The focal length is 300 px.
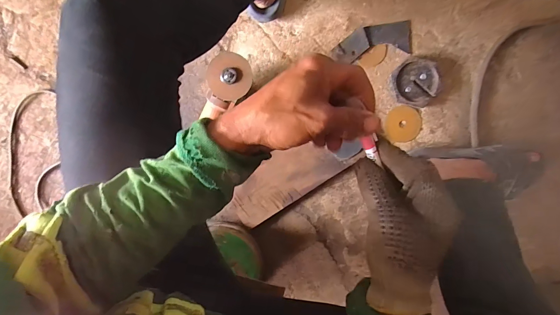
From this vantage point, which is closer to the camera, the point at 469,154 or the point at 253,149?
the point at 253,149

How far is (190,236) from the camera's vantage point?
1.304 ft

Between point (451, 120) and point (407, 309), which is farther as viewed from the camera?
point (451, 120)

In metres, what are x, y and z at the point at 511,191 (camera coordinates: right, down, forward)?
(0.460, 0.067, 0.588)

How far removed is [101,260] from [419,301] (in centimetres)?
25.7

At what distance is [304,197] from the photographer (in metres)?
0.67

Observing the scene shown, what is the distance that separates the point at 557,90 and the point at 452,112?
0.20m

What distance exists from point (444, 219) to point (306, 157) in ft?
1.32

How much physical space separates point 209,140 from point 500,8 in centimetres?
67.9

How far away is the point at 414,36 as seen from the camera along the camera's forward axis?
24.41 inches

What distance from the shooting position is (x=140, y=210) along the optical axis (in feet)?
0.76

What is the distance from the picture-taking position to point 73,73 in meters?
0.27

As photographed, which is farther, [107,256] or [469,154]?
[469,154]

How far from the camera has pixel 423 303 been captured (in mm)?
244

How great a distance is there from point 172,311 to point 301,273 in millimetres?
467

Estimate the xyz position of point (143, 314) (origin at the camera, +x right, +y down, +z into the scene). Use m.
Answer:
(-0.123, 0.141, 0.267)

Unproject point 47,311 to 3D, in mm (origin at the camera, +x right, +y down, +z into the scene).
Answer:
(-154, 102, 196)

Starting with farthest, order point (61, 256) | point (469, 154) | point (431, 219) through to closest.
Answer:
point (469, 154)
point (431, 219)
point (61, 256)

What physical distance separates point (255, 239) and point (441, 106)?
49.9 cm

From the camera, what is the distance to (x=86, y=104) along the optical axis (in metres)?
0.28

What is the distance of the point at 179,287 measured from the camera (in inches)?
14.81

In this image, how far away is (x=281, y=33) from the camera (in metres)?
0.63

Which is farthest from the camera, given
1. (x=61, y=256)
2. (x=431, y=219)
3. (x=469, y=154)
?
(x=469, y=154)
